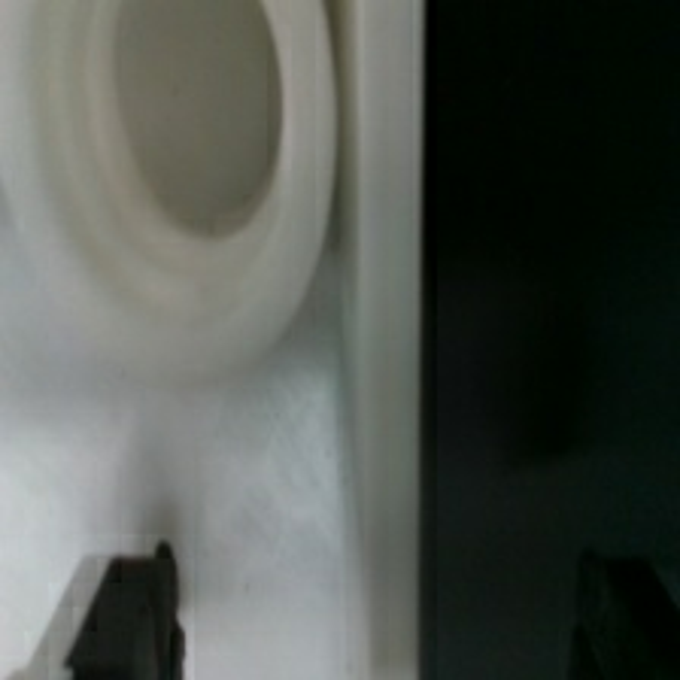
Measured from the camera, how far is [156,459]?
99 mm

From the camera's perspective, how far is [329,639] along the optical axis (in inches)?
4.38

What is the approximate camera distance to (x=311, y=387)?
0.099m

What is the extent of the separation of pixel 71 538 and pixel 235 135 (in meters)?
0.059

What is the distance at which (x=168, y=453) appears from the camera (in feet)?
0.324

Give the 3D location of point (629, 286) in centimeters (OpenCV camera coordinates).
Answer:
(5.2, -0.5, 8.7)

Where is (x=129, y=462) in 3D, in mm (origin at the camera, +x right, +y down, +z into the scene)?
(-44, 15, 98)

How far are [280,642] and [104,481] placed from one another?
1.69 inches

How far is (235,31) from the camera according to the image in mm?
85

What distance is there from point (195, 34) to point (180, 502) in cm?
5.3

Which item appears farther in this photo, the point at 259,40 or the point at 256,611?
the point at 256,611

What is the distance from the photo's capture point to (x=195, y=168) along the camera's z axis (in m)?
0.089

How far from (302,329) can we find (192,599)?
0.042 m

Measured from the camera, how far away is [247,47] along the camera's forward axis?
8.6 cm

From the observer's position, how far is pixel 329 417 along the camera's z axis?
100 mm

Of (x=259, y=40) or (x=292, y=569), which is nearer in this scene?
(x=259, y=40)

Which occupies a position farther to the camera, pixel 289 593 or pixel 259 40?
pixel 289 593

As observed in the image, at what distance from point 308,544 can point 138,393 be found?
0.040 m

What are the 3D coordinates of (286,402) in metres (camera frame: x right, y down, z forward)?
(-0.012, 0.008, 0.099)

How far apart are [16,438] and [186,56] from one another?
5.5cm

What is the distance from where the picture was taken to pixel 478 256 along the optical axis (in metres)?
0.084
